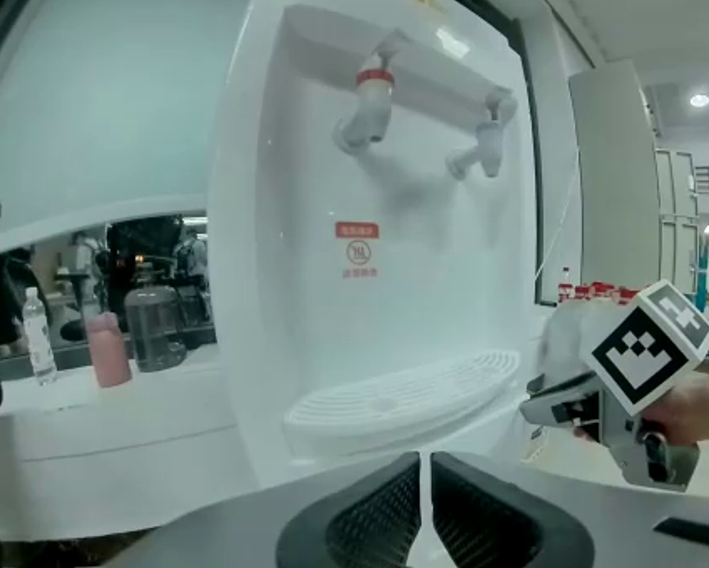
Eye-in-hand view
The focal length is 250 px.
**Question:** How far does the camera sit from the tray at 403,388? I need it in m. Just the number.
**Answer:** 0.174

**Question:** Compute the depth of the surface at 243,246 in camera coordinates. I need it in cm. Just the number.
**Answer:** 14.0

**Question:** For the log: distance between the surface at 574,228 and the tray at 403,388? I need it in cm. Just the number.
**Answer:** 148.7

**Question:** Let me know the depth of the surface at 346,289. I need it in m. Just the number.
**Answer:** 0.189

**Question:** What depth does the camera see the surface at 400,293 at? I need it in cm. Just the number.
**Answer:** 20.4

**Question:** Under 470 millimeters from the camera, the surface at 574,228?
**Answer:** No.

